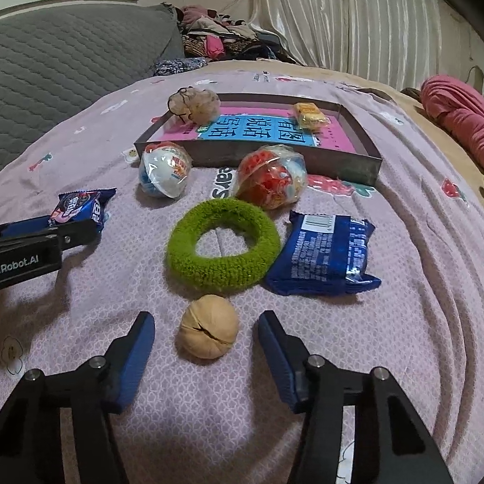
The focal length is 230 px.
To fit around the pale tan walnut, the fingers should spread 2.8 centimeters.
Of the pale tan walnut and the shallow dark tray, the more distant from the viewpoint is the shallow dark tray.
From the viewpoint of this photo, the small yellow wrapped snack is 27.6 centimeters away.
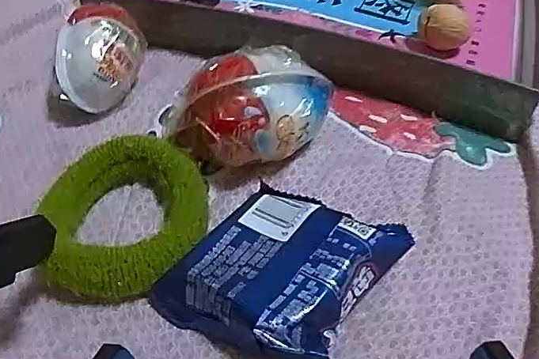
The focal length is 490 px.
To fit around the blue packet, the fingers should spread 5.6 centimeters.
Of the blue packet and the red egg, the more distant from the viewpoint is the red egg.
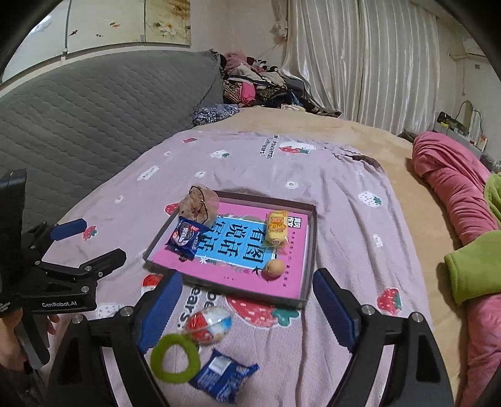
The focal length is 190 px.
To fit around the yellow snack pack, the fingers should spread 4.1 centimeters.
